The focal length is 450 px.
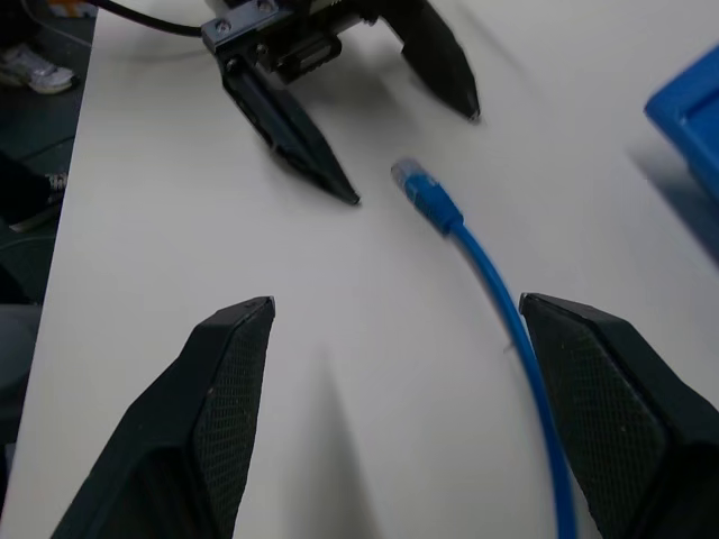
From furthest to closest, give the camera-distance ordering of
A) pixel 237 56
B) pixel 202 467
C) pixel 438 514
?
pixel 237 56 > pixel 438 514 > pixel 202 467

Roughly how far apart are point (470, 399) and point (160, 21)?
0.856 feet

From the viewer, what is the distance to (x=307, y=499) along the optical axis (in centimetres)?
13.6

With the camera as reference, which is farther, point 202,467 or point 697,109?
point 697,109

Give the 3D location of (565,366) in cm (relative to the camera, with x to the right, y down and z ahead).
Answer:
(3.9, 1.8, 8.3)

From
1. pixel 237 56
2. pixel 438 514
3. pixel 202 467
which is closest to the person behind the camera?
pixel 202 467

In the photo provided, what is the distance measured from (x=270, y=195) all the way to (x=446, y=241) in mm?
79

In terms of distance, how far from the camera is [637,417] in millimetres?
63

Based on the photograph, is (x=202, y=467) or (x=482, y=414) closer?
(x=202, y=467)

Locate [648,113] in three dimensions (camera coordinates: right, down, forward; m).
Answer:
(0.114, -0.060, 0.170)

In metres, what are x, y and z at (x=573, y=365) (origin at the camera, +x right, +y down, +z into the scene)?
(0.039, 0.017, 0.080)

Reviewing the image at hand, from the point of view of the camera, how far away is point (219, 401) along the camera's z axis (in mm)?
67

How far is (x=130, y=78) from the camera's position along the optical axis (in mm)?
249

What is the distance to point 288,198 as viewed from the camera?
196 millimetres

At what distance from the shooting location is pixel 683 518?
58mm

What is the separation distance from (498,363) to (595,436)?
0.268 feet

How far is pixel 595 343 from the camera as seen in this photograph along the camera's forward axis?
0.239 ft

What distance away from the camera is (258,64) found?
185mm

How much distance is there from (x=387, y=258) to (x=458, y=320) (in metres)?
0.038

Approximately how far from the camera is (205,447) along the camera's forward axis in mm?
61

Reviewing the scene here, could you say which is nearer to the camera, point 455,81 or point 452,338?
point 452,338

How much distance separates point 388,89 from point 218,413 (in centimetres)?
20.4
